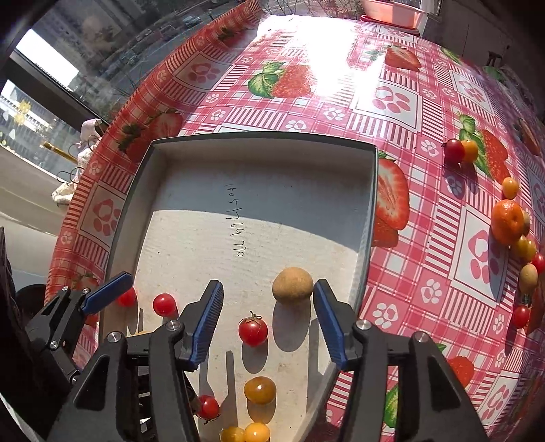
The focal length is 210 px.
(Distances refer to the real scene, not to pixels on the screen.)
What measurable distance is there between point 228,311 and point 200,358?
0.259 ft

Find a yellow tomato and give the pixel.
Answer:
(470,151)

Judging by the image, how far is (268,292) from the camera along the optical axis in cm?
14.3

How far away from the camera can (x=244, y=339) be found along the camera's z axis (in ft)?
0.413

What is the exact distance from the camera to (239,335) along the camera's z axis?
12.8 centimetres

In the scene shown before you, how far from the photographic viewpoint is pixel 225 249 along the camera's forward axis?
0.160 metres

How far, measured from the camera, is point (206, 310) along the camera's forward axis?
8.9cm

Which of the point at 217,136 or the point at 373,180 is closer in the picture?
the point at 373,180

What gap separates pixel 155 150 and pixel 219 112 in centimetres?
8.6

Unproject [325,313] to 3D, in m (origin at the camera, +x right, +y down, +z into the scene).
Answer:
(0.027, 0.038, 0.090)

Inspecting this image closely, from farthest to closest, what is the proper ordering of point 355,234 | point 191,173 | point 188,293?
point 191,173 → point 188,293 → point 355,234

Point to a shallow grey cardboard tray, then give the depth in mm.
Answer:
(136, 204), 181 mm

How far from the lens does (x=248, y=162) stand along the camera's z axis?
6.68 inches

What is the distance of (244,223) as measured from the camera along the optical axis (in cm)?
16.0

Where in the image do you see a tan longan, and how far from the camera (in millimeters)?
[293, 284], 120 millimeters

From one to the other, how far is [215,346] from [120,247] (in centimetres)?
13.1

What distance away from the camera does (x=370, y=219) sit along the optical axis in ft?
0.357

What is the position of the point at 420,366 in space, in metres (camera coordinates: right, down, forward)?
(0.055, 0.048, 0.048)

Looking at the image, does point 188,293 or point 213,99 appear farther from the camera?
point 213,99

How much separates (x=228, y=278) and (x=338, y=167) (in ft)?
0.380
